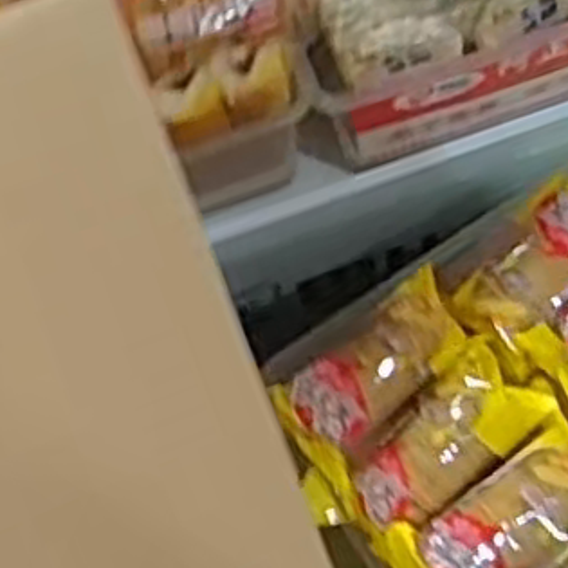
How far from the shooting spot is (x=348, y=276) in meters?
1.05

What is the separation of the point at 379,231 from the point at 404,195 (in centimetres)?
4.1

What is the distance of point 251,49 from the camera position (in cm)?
70.9

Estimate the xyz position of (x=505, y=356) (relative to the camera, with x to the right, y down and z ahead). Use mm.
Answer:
(141, 46, 736)

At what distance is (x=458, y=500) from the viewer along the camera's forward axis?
688 mm

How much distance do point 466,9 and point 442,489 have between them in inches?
11.72

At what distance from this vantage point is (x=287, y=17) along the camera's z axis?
71.8 cm

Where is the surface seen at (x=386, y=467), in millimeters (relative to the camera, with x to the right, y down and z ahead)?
(62, 110, 709)

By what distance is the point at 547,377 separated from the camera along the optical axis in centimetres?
71.8

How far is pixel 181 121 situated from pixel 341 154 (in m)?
0.18

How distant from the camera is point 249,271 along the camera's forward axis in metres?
1.04

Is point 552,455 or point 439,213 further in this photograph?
point 439,213

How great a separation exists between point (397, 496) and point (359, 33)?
11.20 inches

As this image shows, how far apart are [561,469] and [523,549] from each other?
5.0cm

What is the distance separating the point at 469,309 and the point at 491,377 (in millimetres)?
46

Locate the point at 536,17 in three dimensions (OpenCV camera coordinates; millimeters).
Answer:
(165, -175, 747)

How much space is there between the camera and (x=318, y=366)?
73.1cm

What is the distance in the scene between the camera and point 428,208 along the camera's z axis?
3.309ft

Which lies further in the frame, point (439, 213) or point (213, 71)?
point (439, 213)

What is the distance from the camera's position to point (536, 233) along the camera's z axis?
0.74 metres
